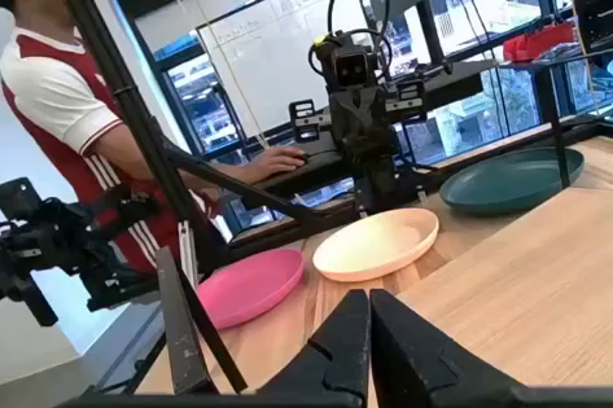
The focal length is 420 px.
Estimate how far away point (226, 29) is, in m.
3.16
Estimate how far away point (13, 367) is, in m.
2.74
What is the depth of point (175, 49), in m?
3.39
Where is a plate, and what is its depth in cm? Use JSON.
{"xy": [377, 245], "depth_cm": 63.1}
